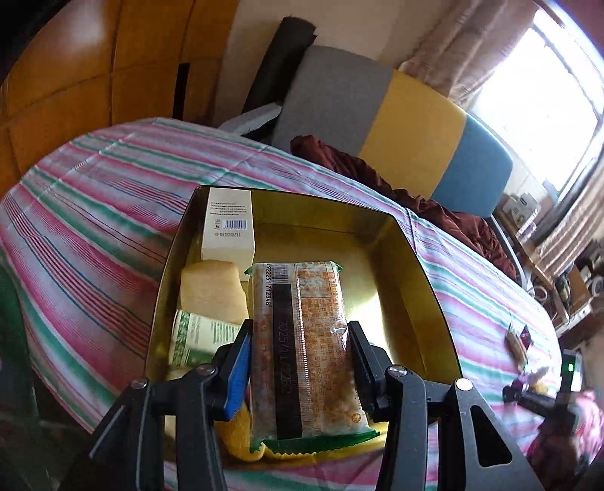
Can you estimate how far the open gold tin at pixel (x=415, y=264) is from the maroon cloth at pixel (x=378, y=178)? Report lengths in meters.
approx. 0.352 meters
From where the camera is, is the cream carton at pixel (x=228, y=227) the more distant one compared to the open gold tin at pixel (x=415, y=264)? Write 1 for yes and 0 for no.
0
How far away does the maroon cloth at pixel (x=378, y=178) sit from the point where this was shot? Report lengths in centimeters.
approx. 53.8 centimeters
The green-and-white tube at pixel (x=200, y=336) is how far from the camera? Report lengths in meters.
approx. 0.143 meters
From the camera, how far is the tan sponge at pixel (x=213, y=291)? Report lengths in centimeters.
approx. 18.5 centimeters
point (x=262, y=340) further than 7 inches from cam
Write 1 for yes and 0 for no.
0
